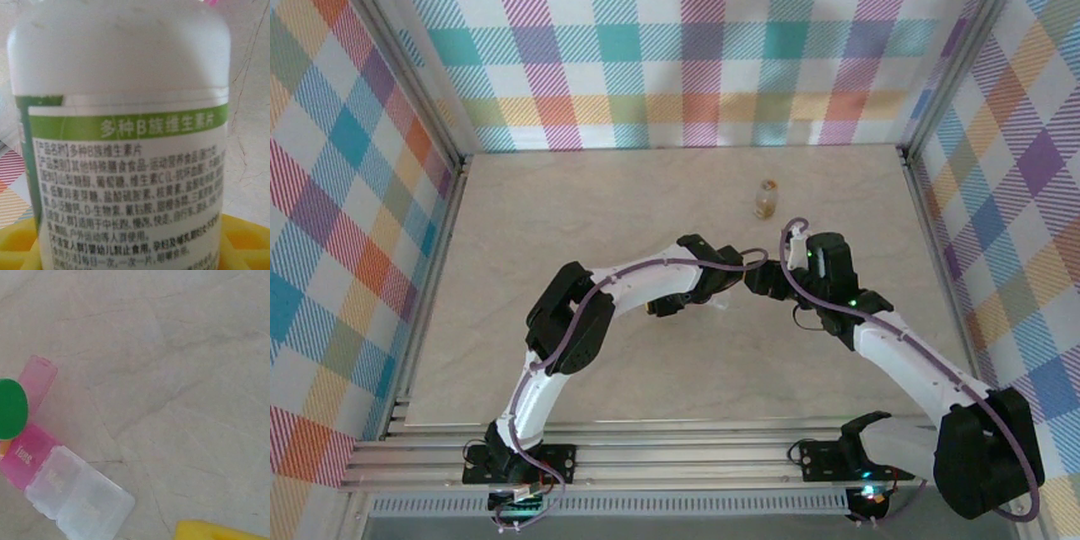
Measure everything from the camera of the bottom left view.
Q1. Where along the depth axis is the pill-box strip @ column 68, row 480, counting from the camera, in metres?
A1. Around 0.229 metres.

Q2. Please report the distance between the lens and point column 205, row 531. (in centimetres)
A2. Around 8.6 centimetres.

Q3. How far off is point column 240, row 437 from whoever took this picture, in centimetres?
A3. Around 23.6 centimetres.

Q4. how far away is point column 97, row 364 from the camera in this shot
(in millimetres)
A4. Around 284 millimetres.

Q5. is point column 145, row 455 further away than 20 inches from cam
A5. Nope.

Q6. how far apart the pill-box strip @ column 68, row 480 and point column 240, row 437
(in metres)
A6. Around 0.099 metres.

